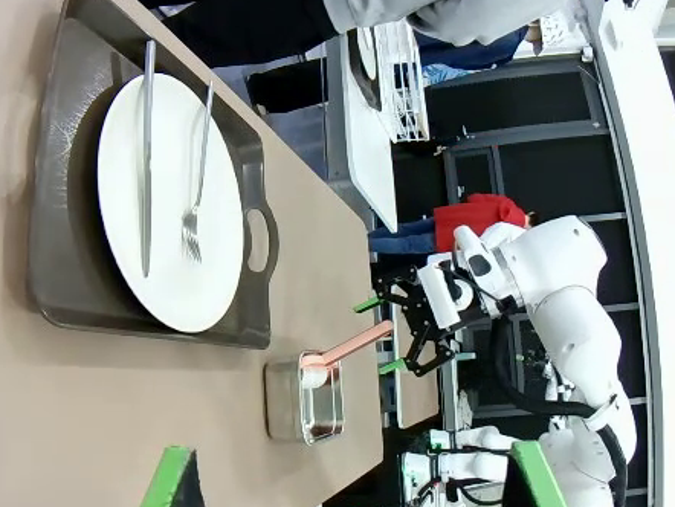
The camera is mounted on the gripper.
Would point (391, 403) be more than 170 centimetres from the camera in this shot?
Yes

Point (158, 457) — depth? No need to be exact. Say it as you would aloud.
Forty-six centimetres

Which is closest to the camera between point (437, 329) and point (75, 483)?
Point (75, 483)

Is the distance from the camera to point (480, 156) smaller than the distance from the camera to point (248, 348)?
No

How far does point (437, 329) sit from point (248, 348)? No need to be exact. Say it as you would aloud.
Twenty-four centimetres

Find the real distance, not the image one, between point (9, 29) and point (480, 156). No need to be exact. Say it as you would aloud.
Four hundred sixty-three centimetres

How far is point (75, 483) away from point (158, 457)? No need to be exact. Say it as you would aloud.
Eleven centimetres

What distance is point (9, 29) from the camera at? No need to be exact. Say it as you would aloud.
Thirty-five centimetres

